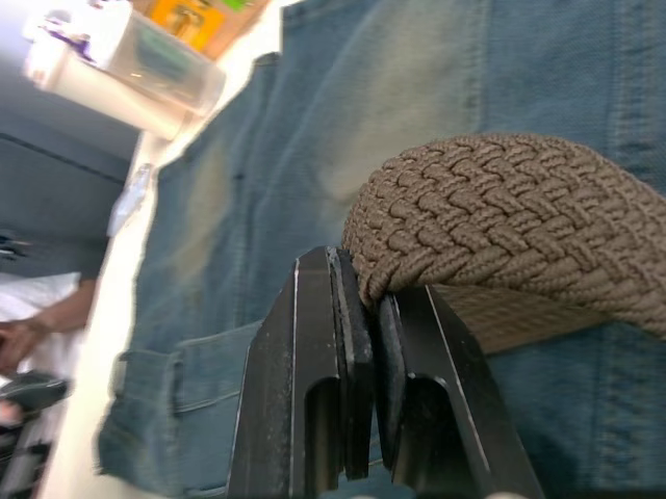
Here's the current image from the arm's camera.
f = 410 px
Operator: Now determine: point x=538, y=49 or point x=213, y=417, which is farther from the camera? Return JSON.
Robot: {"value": "point x=213, y=417"}
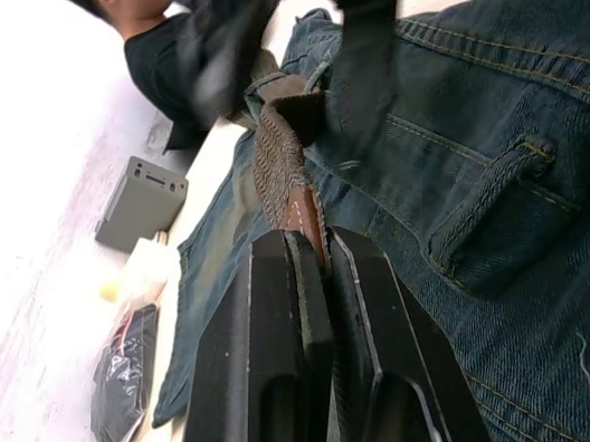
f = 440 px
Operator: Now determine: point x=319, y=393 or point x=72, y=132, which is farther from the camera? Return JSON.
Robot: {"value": "point x=72, y=132"}
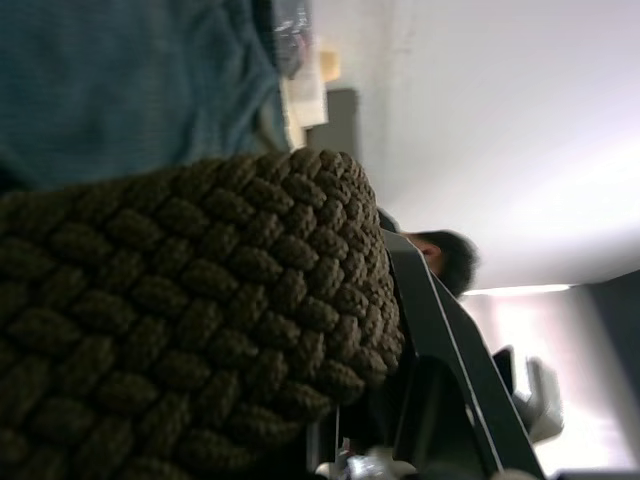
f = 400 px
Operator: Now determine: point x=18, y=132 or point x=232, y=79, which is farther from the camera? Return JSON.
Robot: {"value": "point x=232, y=79"}
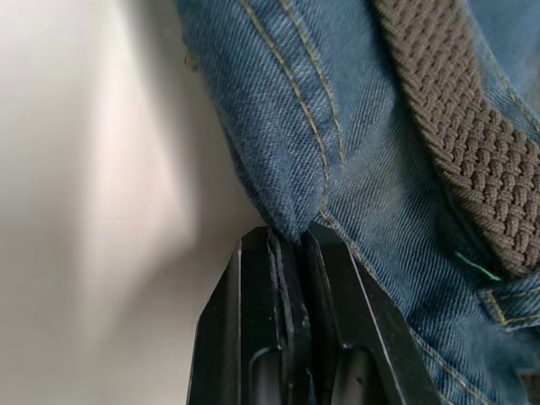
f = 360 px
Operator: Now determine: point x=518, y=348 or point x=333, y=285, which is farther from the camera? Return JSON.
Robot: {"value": "point x=518, y=348"}
